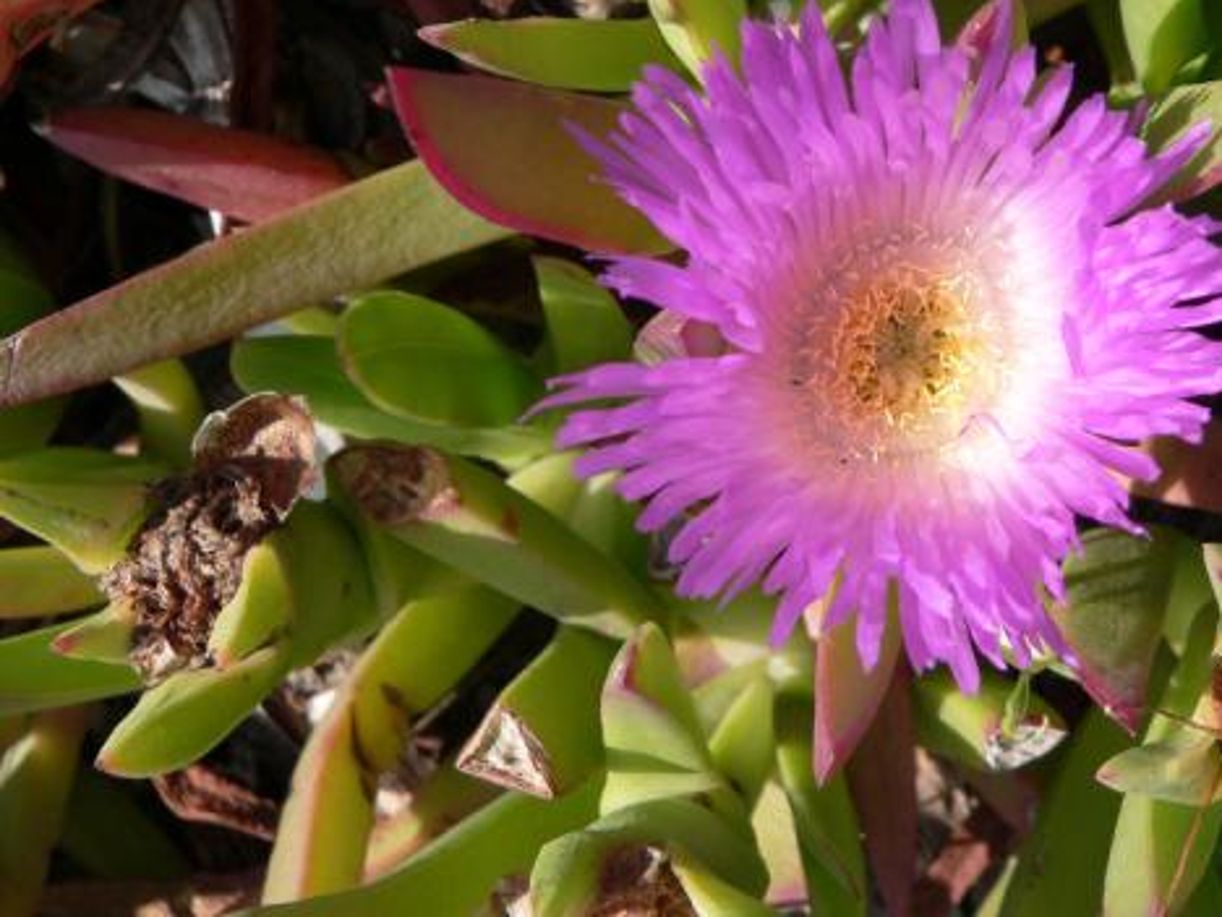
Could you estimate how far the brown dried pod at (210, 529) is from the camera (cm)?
27.8 cm.
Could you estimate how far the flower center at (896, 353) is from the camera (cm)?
31.2 cm.
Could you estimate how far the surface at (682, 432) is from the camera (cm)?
26.4 cm.
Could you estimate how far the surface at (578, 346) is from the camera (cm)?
30.9 cm.
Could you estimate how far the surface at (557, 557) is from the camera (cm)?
29.2 cm.
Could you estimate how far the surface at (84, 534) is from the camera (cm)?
28.8 cm.
